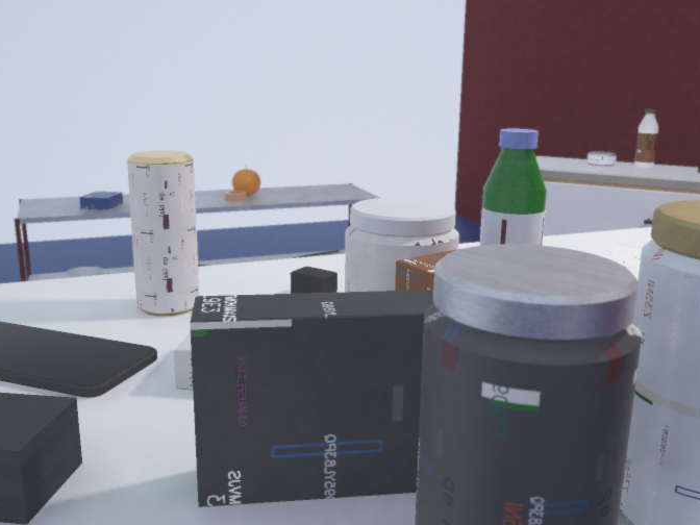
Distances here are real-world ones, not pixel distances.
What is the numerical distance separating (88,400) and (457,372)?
322mm

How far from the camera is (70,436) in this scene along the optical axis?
1.297 ft

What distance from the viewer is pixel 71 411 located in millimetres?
395

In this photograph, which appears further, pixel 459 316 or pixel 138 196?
pixel 138 196

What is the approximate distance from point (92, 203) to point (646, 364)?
5.245 feet

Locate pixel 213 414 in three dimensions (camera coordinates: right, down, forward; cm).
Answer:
(-6.5, 7.2, 35.9)

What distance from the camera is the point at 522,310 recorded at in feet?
0.734

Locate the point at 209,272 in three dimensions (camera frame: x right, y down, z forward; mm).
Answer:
(-142, 10, 763)

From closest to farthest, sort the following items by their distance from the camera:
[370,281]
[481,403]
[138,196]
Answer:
[481,403] → [370,281] → [138,196]

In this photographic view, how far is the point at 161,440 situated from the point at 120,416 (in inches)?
1.71

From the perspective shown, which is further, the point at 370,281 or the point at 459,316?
the point at 370,281

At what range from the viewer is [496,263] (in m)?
0.257

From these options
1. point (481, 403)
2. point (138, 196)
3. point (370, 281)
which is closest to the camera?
point (481, 403)

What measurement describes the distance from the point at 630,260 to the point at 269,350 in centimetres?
46.7

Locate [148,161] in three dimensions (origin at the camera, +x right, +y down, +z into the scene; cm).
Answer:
(-16.0, -8.0, 59.8)

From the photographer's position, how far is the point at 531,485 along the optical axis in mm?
235

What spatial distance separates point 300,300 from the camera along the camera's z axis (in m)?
0.375

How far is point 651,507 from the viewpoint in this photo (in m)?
0.342

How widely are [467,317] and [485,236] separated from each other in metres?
0.396

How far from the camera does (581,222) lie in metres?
2.035

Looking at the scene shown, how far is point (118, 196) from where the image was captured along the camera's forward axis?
1794mm

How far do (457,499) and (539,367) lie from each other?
0.057 meters
